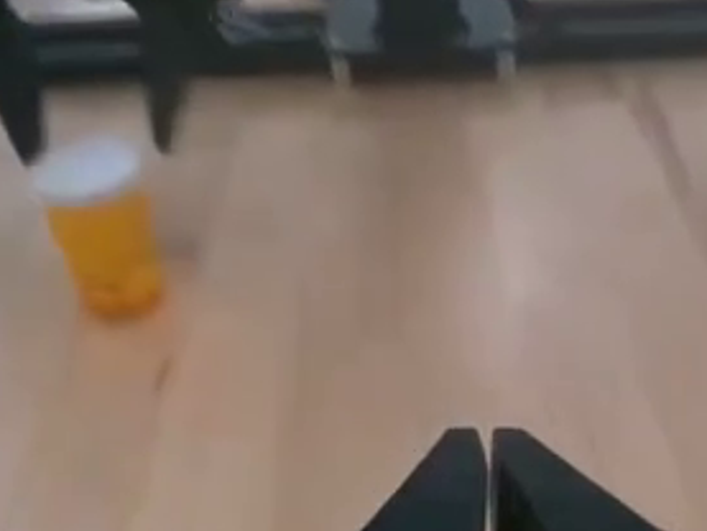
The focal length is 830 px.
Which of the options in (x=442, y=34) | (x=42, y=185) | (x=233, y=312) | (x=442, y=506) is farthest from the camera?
(x=442, y=34)

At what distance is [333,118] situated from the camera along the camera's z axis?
50.2cm

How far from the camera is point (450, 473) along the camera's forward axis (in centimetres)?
8.7

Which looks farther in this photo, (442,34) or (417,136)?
(442,34)

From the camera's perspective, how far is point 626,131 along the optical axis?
46.5 centimetres

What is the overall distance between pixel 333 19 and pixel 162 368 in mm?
315

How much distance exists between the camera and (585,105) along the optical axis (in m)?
0.49

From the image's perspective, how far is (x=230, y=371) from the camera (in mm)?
332

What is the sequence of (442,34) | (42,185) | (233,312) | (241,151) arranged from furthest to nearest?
1. (442,34)
2. (241,151)
3. (233,312)
4. (42,185)

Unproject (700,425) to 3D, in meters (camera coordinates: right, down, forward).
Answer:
(0.127, 0.058, 0.290)

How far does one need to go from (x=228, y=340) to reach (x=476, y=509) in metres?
0.28

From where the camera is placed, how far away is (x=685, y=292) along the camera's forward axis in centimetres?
35.0

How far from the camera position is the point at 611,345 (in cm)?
32.7

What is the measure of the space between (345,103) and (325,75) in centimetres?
4.2

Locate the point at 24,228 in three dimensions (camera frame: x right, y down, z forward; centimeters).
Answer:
(-16.3, -1.7, 42.8)

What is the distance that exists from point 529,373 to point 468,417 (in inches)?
1.31

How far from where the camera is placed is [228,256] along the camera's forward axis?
0.40 meters

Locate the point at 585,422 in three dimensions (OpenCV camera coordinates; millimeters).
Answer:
(85, 58, 295)

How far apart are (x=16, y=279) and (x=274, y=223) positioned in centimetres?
12.1

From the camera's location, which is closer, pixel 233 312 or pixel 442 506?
pixel 442 506

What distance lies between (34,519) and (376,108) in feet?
1.03

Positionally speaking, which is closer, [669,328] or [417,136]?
[669,328]

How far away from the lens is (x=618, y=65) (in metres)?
0.54
